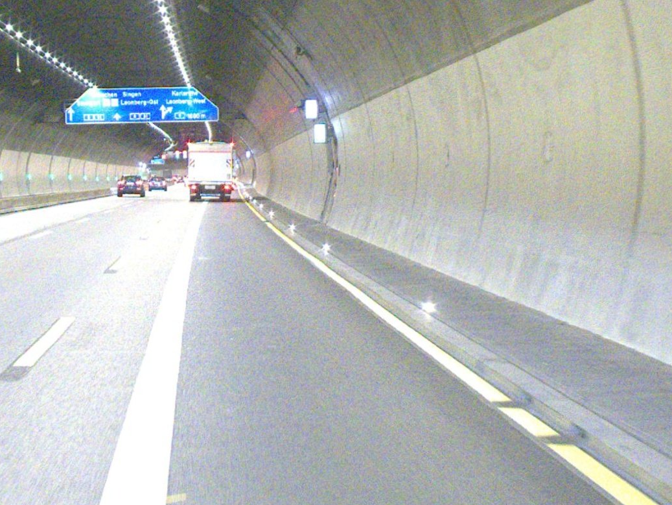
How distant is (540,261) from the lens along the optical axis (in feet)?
81.6

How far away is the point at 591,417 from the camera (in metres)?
13.6

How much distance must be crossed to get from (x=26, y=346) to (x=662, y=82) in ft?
19.4

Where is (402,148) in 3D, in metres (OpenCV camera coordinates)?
(1.38, -2.15, 46.45)

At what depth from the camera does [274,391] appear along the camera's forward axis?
15760 millimetres

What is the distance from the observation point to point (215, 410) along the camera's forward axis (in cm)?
1455

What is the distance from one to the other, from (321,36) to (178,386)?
40191 mm

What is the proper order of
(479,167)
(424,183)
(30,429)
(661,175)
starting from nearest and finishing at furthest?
1. (30,429)
2. (661,175)
3. (479,167)
4. (424,183)

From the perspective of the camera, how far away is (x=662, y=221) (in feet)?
61.6

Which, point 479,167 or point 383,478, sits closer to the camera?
point 383,478

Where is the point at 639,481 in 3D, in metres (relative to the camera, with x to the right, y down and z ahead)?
(1.54, 1.15, 11.39)

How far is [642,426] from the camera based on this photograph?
43.2ft

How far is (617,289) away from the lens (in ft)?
65.8

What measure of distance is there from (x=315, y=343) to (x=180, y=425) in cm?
657

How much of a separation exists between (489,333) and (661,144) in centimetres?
274

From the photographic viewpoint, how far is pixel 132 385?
1601 cm

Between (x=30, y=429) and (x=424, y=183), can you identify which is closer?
(x=30, y=429)

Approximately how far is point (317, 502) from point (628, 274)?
31.9 feet

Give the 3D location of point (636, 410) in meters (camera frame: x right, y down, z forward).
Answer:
(1.87, 0.98, 14.00)

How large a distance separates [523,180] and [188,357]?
31.8 feet

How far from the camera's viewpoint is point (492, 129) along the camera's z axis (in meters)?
30.7

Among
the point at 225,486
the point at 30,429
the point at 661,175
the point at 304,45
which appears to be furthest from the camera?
the point at 304,45

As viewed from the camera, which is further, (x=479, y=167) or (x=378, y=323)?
(x=479, y=167)
